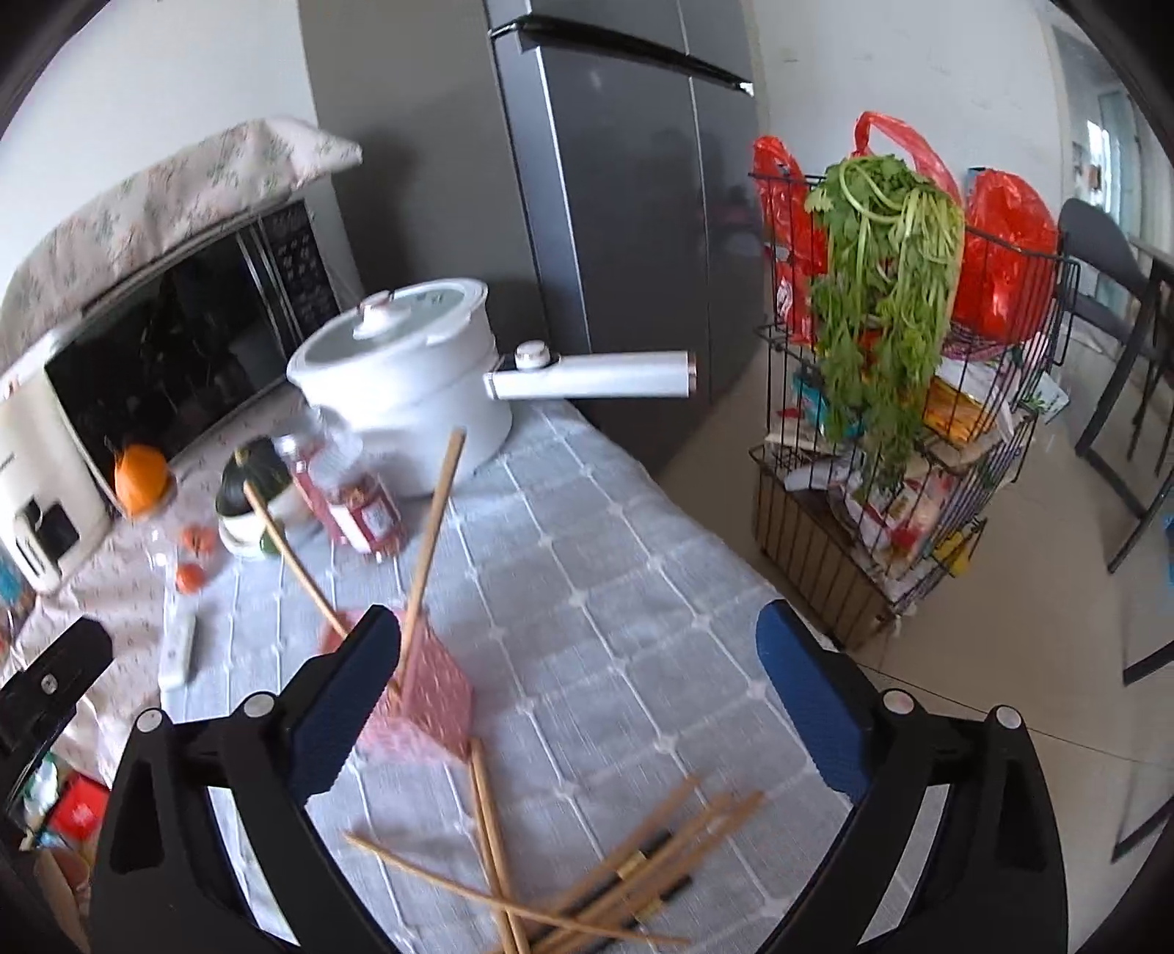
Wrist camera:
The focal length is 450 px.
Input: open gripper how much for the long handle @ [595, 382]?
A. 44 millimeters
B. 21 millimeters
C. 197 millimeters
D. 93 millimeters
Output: A
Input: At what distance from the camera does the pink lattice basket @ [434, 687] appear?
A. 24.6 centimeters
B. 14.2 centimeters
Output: A
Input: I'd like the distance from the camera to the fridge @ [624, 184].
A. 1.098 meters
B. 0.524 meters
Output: B
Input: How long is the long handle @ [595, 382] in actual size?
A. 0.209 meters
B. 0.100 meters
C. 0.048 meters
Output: A
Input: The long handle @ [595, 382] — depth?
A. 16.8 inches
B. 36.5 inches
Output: A
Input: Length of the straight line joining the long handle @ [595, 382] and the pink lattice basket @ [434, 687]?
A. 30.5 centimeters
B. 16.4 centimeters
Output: A
